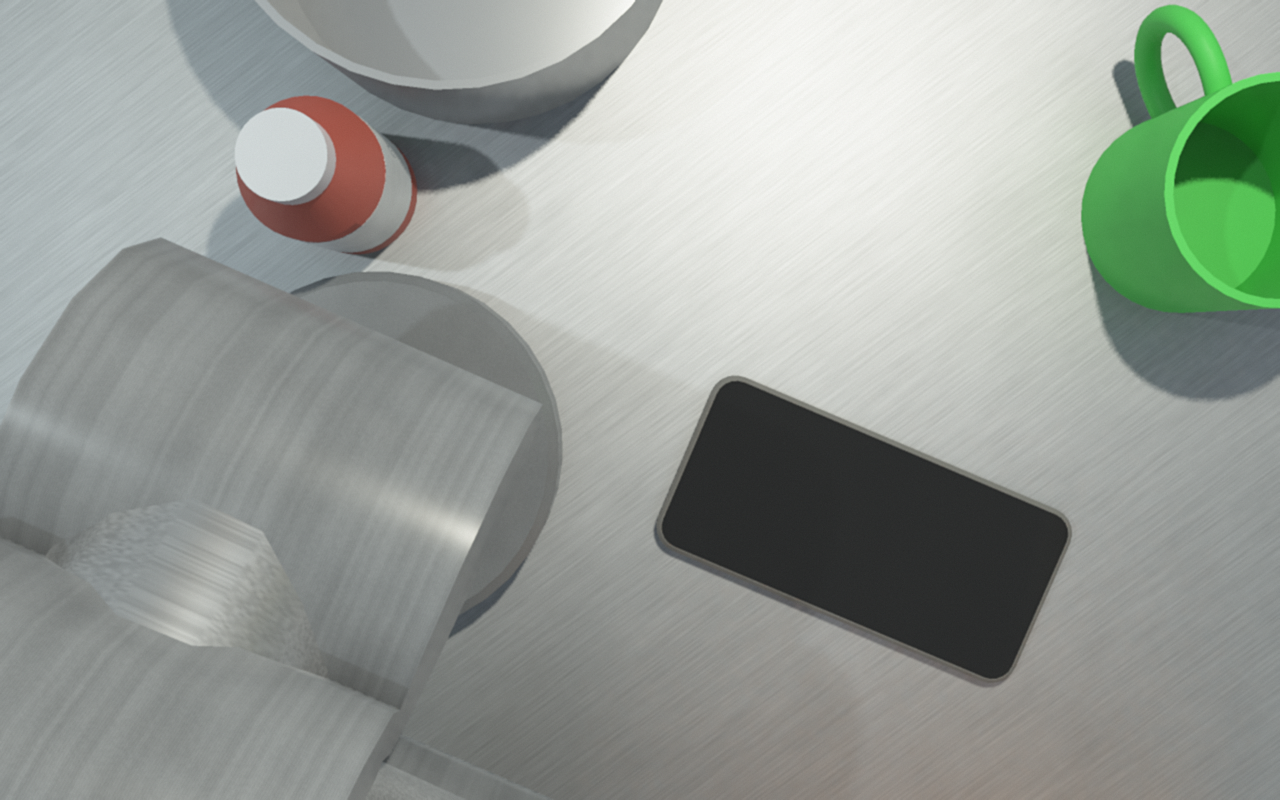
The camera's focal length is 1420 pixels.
is the spot at pixel 248,509 behind the phone near 863,529 depth-wise -> no
So is the spot at pixel 1112,329 further from the camera than 300 millimeters, would you say? -> yes
What's the camera's distance to the bottle near 324,176? -> 462 millimeters
Is the mug near 1206,184 nearer to the camera than the spot at pixel 103,563, or the other way round? -> the spot at pixel 103,563
What's the distance from my viewpoint to the spot at pixel 617,562? -> 585 millimeters
Which is the more faraway one, the spot at pixel 337,292 or the spot at pixel 80,725? -> the spot at pixel 337,292
